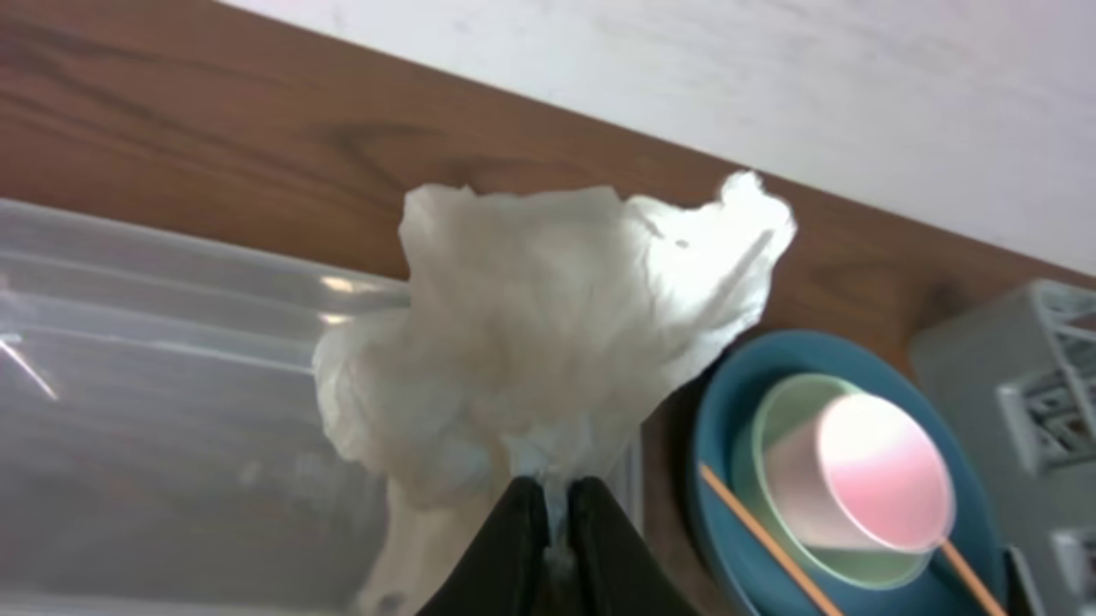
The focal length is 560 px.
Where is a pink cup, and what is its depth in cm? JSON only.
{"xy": [858, 479], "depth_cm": 27.5}
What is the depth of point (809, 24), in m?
0.386
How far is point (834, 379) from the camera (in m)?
0.342
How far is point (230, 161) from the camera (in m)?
0.350
